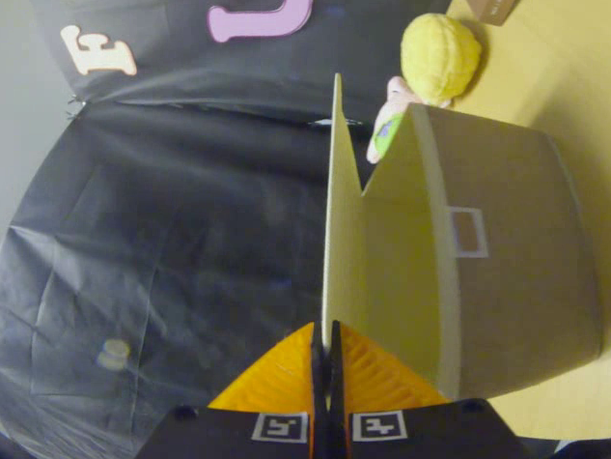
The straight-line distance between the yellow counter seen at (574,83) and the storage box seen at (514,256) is 0.227 metres.
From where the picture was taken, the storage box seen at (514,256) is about 0.181 metres away.
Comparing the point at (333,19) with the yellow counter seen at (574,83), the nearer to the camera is the yellow counter seen at (574,83).
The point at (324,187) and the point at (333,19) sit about 0.553 metres from each other.
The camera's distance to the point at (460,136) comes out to 0.221 metres.
